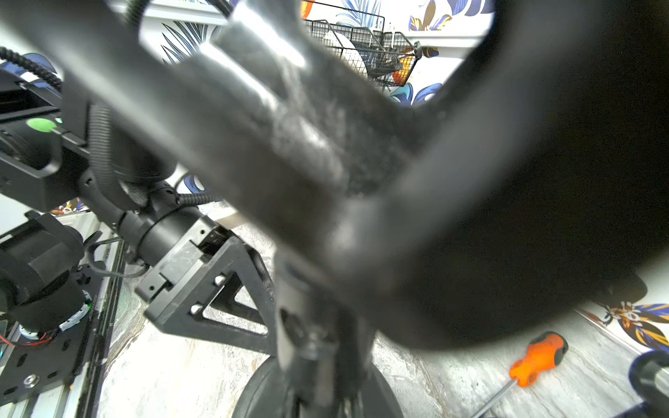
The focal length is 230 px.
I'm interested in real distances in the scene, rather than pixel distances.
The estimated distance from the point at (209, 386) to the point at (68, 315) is 23 cm.
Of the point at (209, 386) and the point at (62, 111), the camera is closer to the point at (62, 111).
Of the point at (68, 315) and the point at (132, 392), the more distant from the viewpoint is the point at (68, 315).
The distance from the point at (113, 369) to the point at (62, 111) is 30 cm.
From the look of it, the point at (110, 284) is 40 cm from the camera.
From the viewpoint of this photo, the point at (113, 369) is 30 cm away.
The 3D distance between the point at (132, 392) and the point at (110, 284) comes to 20 cm.
